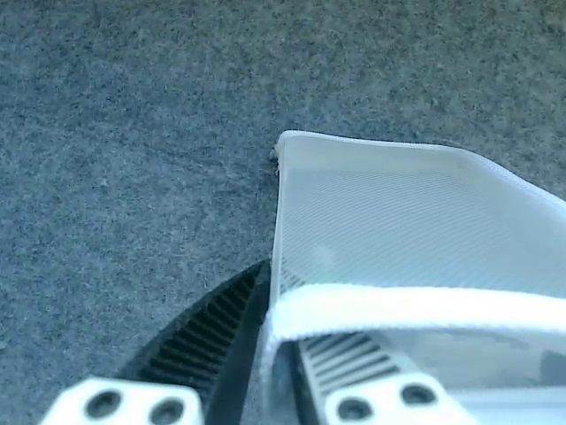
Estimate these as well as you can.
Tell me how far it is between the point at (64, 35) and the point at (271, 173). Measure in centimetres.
18.2 cm

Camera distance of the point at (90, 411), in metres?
0.072 m

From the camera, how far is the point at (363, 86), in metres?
0.282 m

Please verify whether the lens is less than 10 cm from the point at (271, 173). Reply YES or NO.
NO

